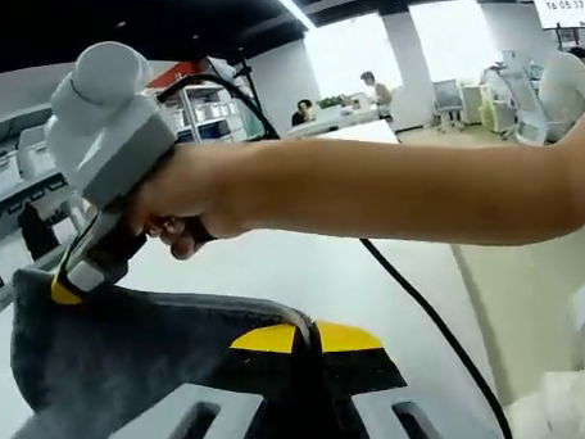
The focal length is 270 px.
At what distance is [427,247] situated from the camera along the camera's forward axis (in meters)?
0.262

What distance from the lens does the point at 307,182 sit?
12.5cm

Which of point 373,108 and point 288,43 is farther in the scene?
point 288,43

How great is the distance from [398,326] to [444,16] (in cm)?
618.3

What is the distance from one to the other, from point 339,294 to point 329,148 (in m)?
0.163

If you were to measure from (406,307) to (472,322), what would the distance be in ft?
0.193

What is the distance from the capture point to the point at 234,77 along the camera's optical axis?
179.3cm

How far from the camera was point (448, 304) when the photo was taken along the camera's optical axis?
0.182m

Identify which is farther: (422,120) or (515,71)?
(422,120)

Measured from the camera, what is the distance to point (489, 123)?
3297 mm

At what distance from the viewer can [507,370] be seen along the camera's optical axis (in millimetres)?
108

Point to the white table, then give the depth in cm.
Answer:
(403, 265), 25.2 cm

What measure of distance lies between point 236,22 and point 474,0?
4.893 meters

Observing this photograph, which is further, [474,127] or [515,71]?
[474,127]

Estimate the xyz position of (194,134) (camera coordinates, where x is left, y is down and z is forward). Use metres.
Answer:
(1.223, -1.038, 3.090)

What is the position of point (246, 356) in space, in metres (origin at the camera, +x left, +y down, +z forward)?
(0.015, 0.045, 0.081)

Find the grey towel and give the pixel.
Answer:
(130, 363)

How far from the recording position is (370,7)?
13.107 feet

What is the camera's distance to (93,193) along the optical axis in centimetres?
12.0
